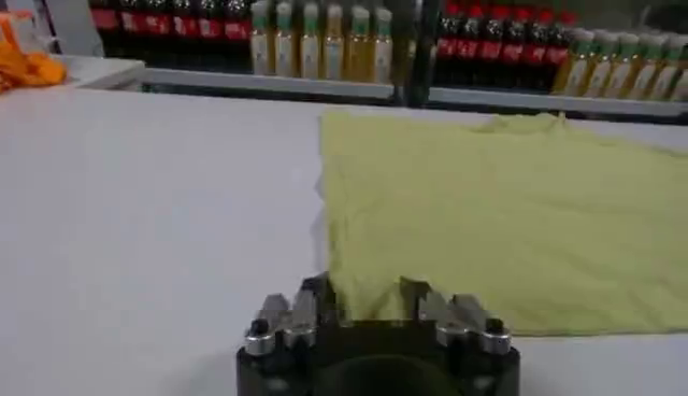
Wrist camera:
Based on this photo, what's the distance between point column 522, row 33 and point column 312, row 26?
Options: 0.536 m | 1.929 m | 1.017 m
0.536 m
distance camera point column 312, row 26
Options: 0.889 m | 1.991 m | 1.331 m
0.889 m
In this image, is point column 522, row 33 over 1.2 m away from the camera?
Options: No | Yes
No
